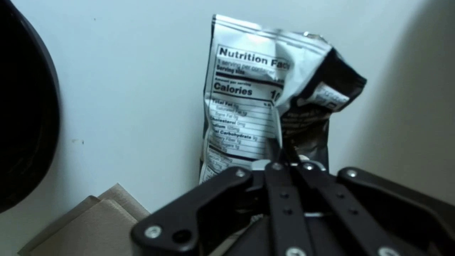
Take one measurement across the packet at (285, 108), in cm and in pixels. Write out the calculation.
Physical size ≈ 7.3 cm
Edges: (203, 98), (330, 114)
Size in pixels = √((330 - 203)² + (114 - 98)²) = 128 px
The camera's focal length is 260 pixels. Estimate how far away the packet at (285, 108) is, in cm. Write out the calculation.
Depth = focal length · physical size / size in pixels = 260 · 7.3 / 128 = 14.8 cm
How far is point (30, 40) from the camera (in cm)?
13.3
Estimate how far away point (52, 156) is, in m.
0.16
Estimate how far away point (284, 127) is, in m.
0.15
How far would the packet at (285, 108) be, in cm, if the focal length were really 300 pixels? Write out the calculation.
Depth = focal length · physical size / size in pixels = 300 · 7.3 / 128 = 17.1 cm
